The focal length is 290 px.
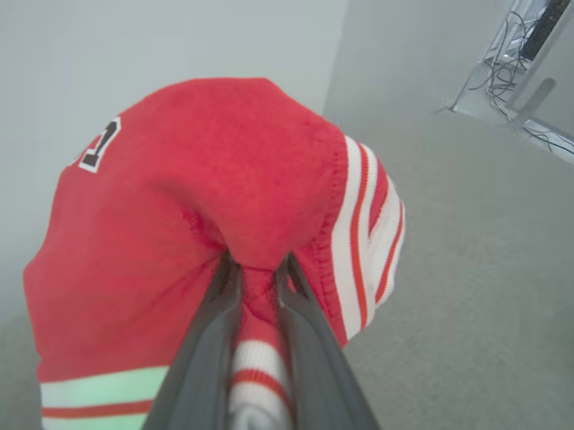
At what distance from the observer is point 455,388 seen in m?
0.23

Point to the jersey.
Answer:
(181, 196)

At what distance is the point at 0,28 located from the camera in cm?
19.4

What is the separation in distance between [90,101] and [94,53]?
0.152 feet

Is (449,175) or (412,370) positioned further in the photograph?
(449,175)

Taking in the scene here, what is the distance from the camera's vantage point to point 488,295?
286 mm

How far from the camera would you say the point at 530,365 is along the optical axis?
24.7 centimetres

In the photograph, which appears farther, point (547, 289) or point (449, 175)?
point (449, 175)

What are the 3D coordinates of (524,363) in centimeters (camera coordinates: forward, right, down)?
(24.7, 19.3, 12.1)

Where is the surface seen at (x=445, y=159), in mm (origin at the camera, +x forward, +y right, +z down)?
(448, 233, -83)

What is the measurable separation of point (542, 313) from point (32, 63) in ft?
1.66

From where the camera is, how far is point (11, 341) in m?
0.22

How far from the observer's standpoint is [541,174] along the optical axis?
1.494 ft

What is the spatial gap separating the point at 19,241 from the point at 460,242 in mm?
490

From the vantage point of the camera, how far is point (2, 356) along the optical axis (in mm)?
211

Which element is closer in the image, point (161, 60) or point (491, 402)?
point (491, 402)

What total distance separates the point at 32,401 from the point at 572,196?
25.49 inches

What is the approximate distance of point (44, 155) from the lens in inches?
10.64

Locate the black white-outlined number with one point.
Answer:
(100, 144)
